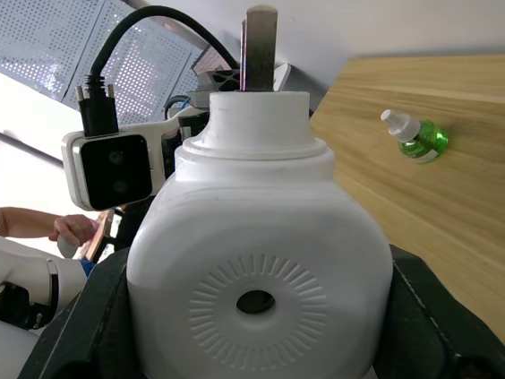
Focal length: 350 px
Judging by the image, how wide do you think the green bottle is (mm)? Leave out the unit.
Answer: 38
Let me know the depth of the green bottle. I need it in mm. Leave out the unit.
Answer: 378
What's the physical length of the green bottle (mm)? Leave out the unit.
Answer: 77
